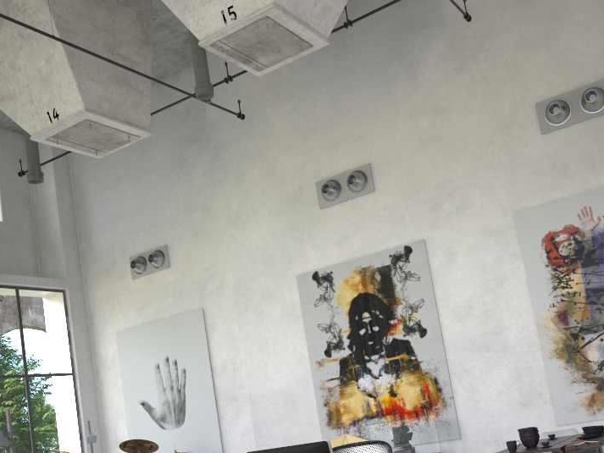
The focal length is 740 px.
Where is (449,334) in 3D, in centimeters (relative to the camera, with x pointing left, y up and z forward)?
(-217, -159, 1080)

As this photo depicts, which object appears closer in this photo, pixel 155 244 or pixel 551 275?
pixel 551 275

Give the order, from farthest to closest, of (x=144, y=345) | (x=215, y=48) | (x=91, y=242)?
(x=91, y=242), (x=144, y=345), (x=215, y=48)

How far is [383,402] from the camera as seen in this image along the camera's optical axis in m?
11.2

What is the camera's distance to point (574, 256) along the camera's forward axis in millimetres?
9974

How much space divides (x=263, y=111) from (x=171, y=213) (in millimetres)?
2962

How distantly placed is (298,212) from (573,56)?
4824 mm

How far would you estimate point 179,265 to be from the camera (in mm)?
14490

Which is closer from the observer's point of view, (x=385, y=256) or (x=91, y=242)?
(x=385, y=256)

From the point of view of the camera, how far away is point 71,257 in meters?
15.8

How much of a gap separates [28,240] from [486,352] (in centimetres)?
1022

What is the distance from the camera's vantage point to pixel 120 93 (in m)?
10.6

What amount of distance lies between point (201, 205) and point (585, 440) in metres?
9.15

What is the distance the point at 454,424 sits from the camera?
10.5 m

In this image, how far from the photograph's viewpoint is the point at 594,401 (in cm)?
953

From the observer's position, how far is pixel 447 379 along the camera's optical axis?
10.7m

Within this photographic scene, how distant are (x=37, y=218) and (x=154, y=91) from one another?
378cm

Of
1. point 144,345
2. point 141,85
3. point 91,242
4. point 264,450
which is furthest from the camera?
point 91,242

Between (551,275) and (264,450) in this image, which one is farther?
(551,275)

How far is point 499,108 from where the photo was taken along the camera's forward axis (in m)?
10.9

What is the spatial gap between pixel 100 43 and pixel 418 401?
676 cm

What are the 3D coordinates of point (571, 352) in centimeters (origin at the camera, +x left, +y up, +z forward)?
(-363, -169, 979)

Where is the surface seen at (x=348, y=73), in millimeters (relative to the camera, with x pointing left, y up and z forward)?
(-760, 2450, 12410)
